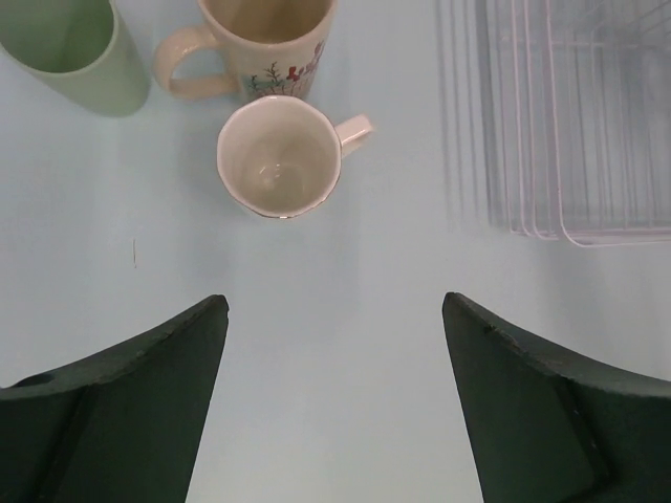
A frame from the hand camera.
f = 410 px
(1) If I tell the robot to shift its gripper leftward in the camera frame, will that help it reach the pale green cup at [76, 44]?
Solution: yes
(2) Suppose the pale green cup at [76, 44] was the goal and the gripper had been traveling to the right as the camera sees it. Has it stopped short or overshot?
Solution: overshot
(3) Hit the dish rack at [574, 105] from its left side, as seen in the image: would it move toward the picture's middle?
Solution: no
